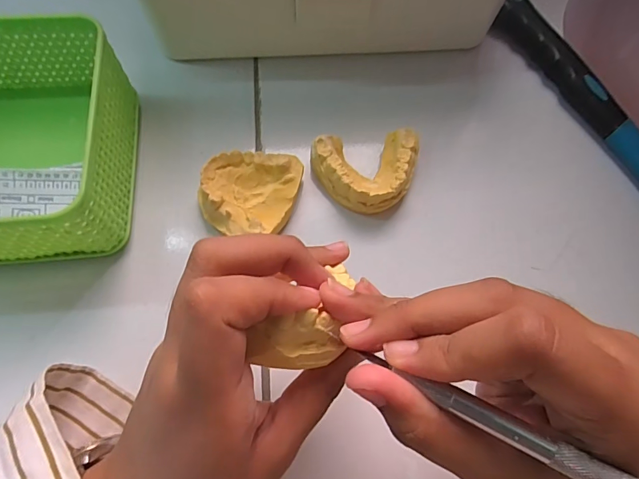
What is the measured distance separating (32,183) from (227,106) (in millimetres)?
133

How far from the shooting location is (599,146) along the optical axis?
287 mm

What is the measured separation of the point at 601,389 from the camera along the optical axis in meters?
0.102

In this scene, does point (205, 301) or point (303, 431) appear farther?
point (303, 431)

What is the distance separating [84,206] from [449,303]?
0.177m

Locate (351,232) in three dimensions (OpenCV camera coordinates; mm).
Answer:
(21, -4, 269)

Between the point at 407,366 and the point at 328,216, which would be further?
the point at 328,216

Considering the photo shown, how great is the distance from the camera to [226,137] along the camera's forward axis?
28.8 centimetres

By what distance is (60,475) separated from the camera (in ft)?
0.514

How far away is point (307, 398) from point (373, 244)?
5.23 inches

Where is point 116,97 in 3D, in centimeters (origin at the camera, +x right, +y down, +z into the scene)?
(-12.4, -8.7, 25.1)

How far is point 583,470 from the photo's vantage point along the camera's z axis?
111mm

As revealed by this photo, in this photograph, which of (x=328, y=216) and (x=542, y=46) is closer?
(x=328, y=216)

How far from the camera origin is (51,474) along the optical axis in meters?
0.158

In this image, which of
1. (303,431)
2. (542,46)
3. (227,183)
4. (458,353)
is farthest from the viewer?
(542,46)

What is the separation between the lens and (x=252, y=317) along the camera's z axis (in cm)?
12.3

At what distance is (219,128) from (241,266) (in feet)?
0.610

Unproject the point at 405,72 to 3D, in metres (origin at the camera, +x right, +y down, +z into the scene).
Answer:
(0.067, -0.131, 0.322)

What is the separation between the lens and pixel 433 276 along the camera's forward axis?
0.260 meters

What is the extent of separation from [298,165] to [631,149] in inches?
8.91

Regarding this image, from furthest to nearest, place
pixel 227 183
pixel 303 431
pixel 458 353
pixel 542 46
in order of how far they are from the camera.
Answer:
pixel 542 46, pixel 227 183, pixel 303 431, pixel 458 353

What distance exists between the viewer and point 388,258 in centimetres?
26.4

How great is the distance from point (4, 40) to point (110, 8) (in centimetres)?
10.1
